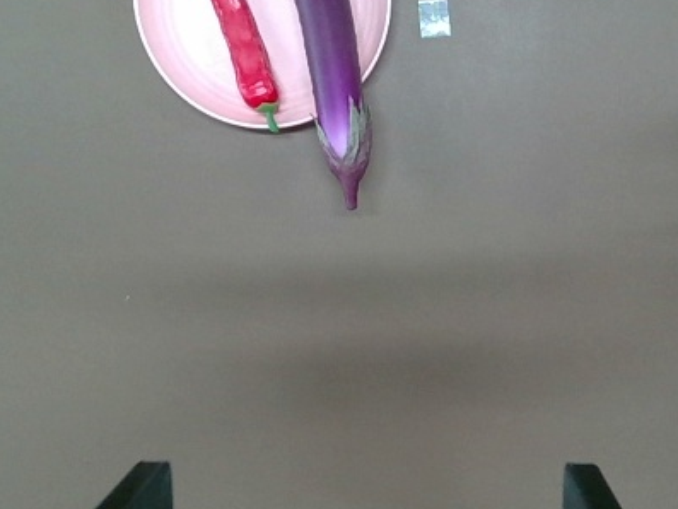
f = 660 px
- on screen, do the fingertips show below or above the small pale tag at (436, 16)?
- Below
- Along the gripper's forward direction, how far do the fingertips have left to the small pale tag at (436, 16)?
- About 0.390m
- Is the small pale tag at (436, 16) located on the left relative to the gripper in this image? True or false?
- False
